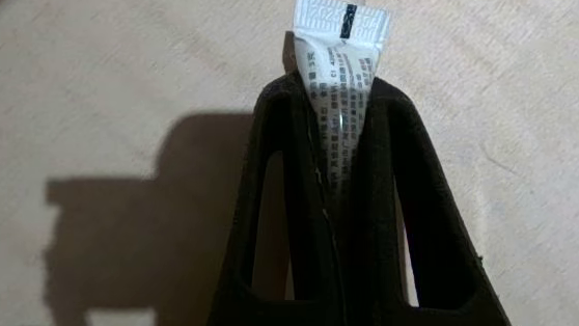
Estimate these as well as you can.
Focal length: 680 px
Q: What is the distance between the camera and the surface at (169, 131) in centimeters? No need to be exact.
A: Maybe 12 centimetres.
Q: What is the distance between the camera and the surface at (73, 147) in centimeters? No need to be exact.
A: Maybe 12 centimetres.
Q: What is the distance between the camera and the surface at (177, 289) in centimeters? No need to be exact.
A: Maybe 13 centimetres.
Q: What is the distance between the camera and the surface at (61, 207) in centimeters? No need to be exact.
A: Maybe 12 centimetres.
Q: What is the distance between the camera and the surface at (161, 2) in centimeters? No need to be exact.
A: Maybe 13 centimetres.
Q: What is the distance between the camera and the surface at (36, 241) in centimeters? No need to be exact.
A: Maybe 12 centimetres.
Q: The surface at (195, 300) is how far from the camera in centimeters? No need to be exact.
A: Maybe 13 centimetres.
